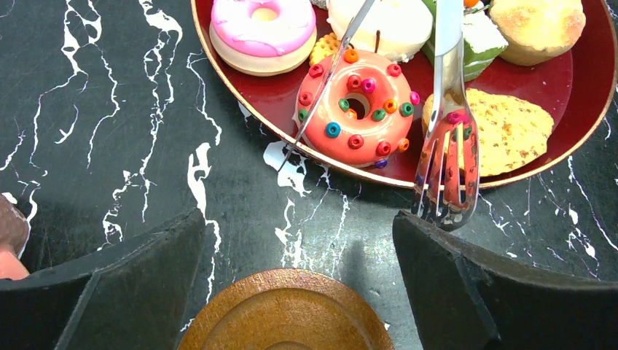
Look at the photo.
(1) Does the end effector have to travel left to line up with the orange-red sprinkled donut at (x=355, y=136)?
a. Yes
b. No
Solution: b
(2) remaining gripper advance to the orange-red sprinkled donut?
a. 4.1 centimeters
b. 2.6 centimeters
Solution: a
(3) Where is the brown saucer at (x=288, y=309) left-right relative to the gripper fingers, and how far?
Solution: left 0.5 centimeters
